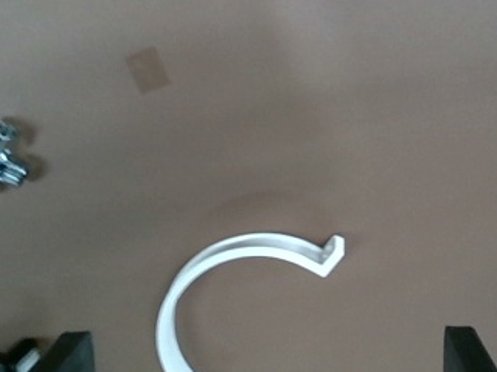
* **range to the white curved clip seen at 171,333 from gripper tips (mm):** 340
